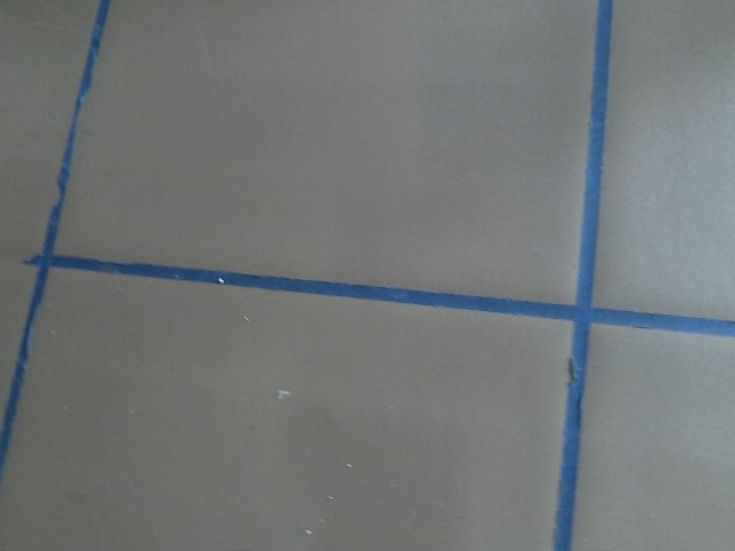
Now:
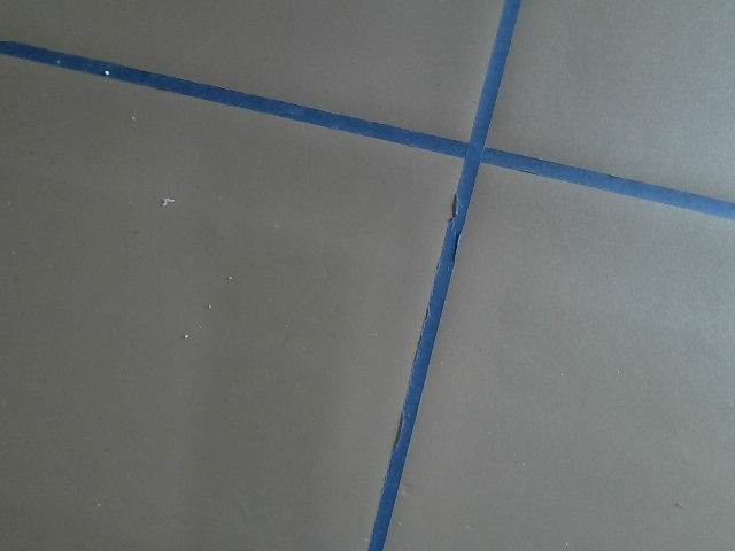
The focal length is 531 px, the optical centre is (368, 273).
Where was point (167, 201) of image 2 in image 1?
[282, 393]
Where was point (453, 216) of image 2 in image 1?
[571, 379]
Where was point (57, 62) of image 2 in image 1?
[176, 276]
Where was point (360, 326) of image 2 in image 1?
[492, 507]
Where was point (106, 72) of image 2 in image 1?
[220, 280]
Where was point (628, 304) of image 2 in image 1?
out of view
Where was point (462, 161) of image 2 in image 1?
[572, 323]
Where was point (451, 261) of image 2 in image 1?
[578, 427]
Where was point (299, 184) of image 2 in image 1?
[410, 364]
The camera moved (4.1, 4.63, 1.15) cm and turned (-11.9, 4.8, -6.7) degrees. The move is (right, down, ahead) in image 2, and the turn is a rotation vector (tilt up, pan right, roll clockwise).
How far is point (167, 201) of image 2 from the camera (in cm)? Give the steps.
Same point in image 1: (282, 393)
Lens distortion: small
Without the rotation = (282, 393) rotated by (11.9, -4.8, 6.7) degrees = (231, 269)
Parallax in y = 269 - 201 = 68 px
Pixels from centre = 269 - 273 = -4 px
Depth = (focal length * move down - pixels from centre * move ahead) / parallax = (531 * 4.63 - (-4) * 1.15) / 68 = (2458.53 - (-4.6)) / 68 = 2463.13 / 68 = 36.2 cm
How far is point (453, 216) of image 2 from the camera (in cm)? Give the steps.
Same point in image 1: (571, 379)
Lens distortion: small
Without the rotation = (571, 379) rotated by (11.9, -4.8, 6.7) degrees = (511, 285)
Parallax in y = 285 - 216 = 69 px
Pixels from centre = 285 - 273 = 12 px
Depth = (focal length * move down - pixels from centre * move ahead) / parallax = (531 * 4.63 - 12 * 1.15) / 69 = (2458.53 - 13.8) / 69 = 2444.73 / 69 = 35.4 cm
